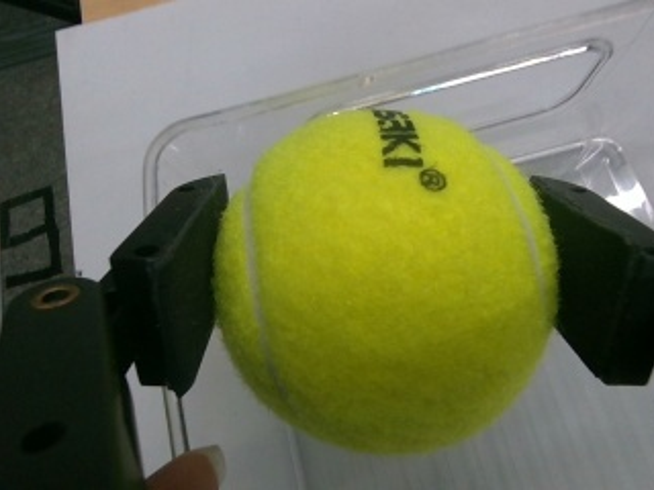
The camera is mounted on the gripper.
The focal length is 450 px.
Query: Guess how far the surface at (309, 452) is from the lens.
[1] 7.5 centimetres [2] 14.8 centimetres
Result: [2]
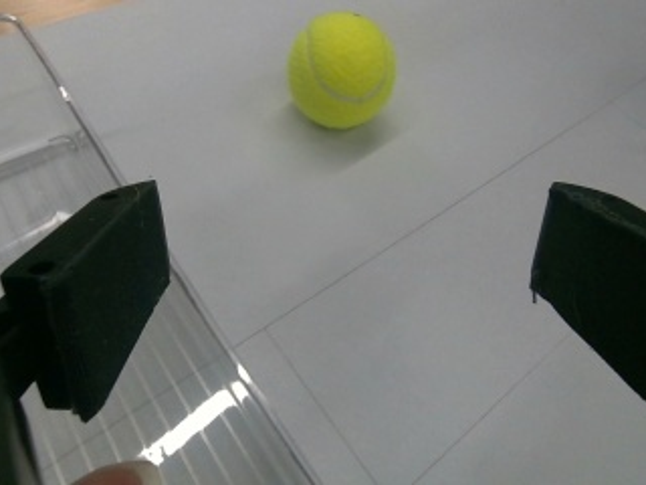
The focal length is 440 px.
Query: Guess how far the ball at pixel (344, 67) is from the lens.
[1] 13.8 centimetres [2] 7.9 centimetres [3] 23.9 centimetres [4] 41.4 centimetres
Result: [3]
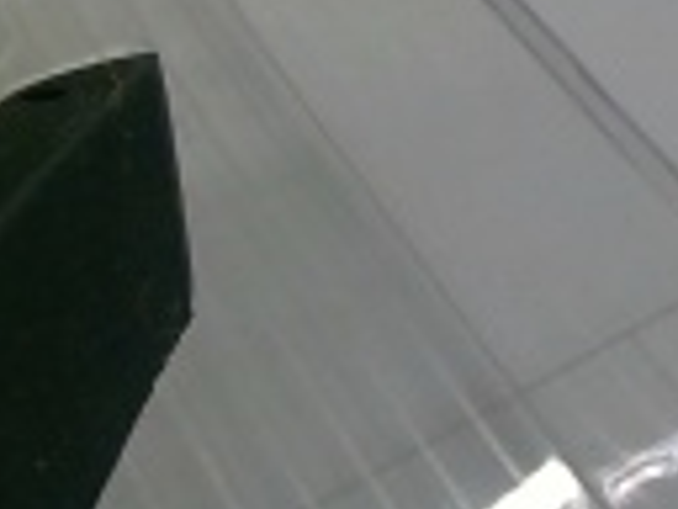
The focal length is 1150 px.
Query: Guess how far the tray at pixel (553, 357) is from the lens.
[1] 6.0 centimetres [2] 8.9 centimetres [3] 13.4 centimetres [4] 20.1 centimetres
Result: [4]
